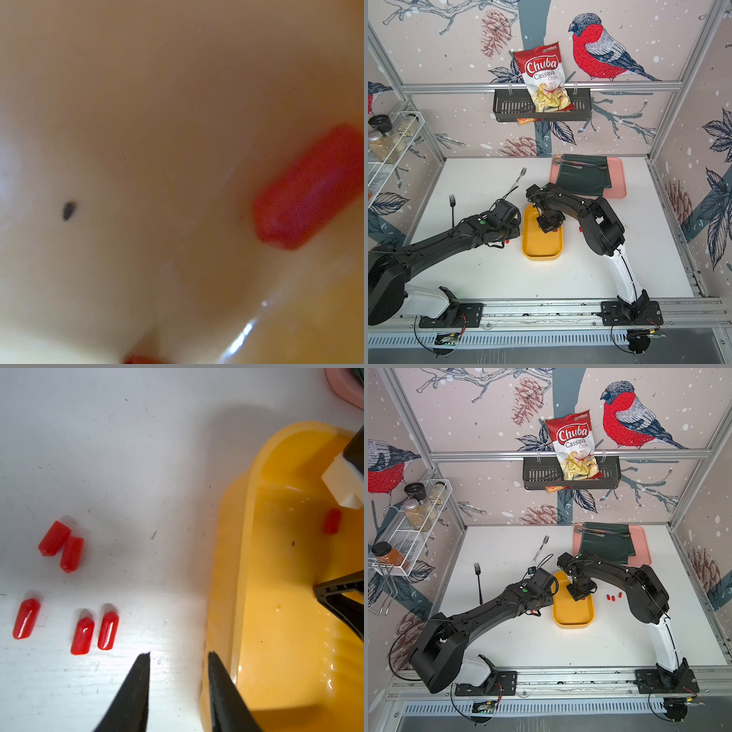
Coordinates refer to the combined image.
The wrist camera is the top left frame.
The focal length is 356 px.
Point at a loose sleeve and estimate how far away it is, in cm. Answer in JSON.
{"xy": [314, 187], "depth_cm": 7.7}
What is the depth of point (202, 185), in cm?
7.8
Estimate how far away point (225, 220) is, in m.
0.081
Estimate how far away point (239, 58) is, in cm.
6.9
